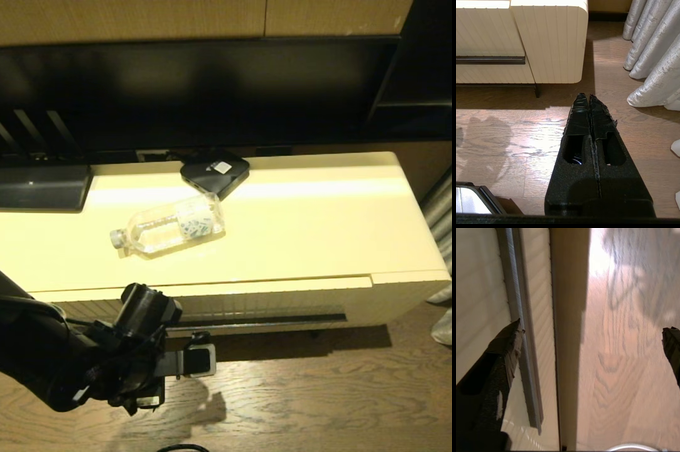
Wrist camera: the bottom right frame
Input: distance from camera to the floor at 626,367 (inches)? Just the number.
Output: 22
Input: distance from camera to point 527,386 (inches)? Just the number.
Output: 11
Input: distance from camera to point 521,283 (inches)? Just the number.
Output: 8
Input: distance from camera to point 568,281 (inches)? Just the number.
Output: 18
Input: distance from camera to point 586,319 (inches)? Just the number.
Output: 19
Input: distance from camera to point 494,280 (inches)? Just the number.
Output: 7
